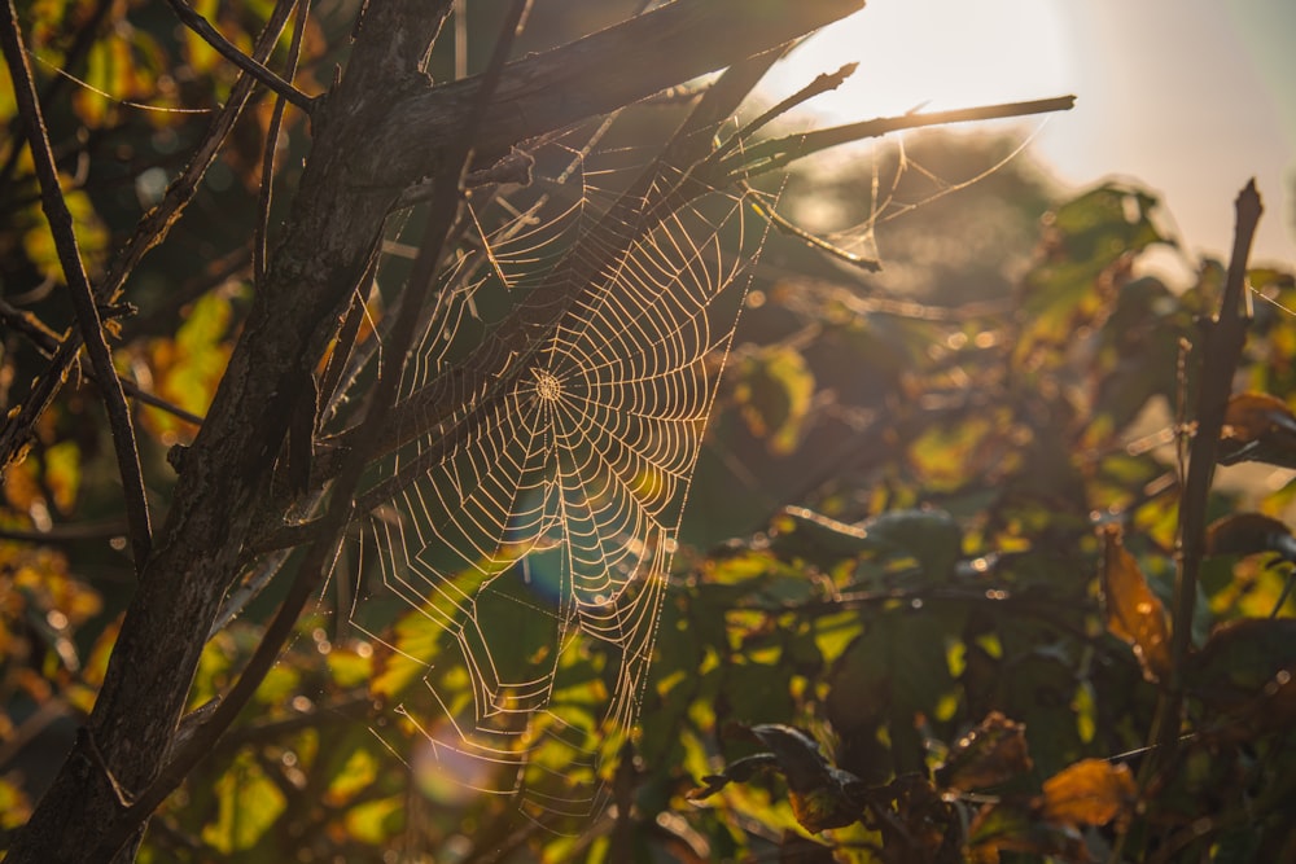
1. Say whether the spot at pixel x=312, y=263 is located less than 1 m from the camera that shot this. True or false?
true
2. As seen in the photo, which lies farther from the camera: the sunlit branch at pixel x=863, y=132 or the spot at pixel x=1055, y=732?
the spot at pixel x=1055, y=732
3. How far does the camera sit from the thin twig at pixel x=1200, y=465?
0.685 m
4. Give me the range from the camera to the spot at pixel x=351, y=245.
0.577 m
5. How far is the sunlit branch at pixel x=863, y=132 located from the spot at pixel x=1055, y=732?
0.424 m
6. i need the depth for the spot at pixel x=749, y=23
0.556 m
